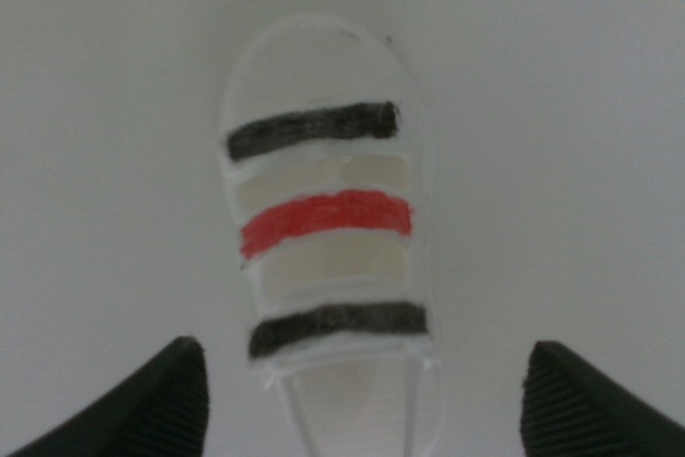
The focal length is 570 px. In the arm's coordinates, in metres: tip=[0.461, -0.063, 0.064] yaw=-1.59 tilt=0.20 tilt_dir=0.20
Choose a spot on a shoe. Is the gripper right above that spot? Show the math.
Shoe: at (327, 241)
Spot straight below the gripper: (360, 325)
Offset right in the image ≈ -0.009 m
Offset up in the image ≈ 0.024 m
Image right, in the arm's axes = (cos(yaw), sin(yaw)) = (cos(-1.59), sin(-1.59)) = (-0.019, -1.000)
Image up, in the arm's axes = (-sin(yaw), cos(yaw)) = (1.000, -0.019)
Move = offset right · image right + offset up · image up = -0.009 · (-0.019, -1.000) + 0.024 · (1.000, -0.019) = (0.024, 0.009) m
Target = tip + move = (0.461, -0.063) + (0.024, 0.009) = (0.485, -0.054) m
Distance to move = √(0.024² + 0.009²) = 0.026 m
Lined up (within 0.02 m)? 0.026 ≥ 0.02, so no
